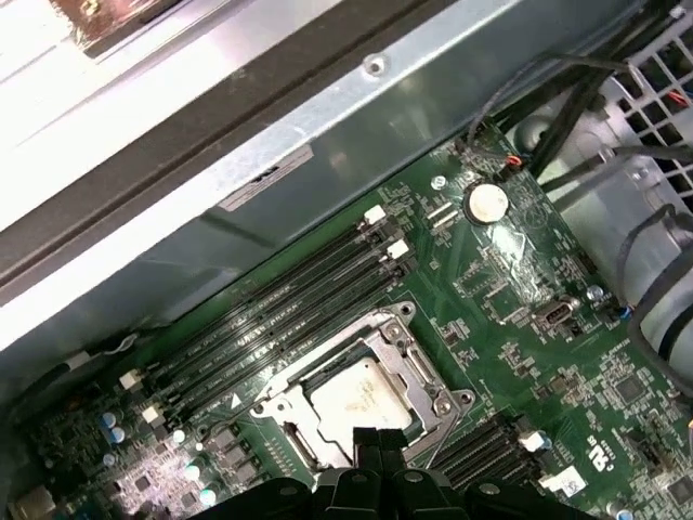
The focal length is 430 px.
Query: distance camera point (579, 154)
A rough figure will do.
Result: 24 cm
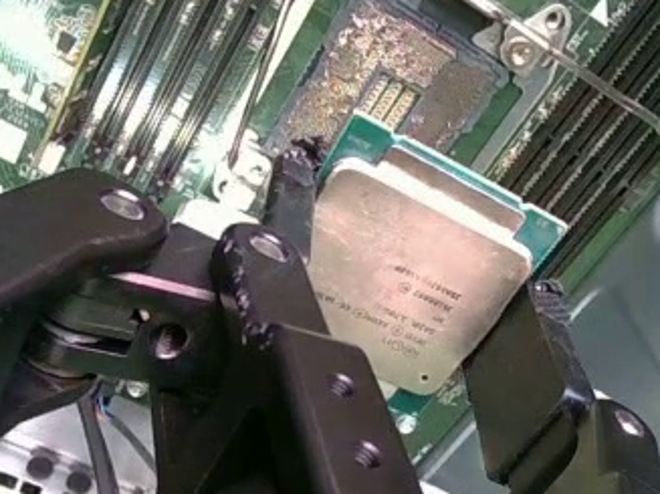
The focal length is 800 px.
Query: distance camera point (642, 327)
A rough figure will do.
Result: 23 cm
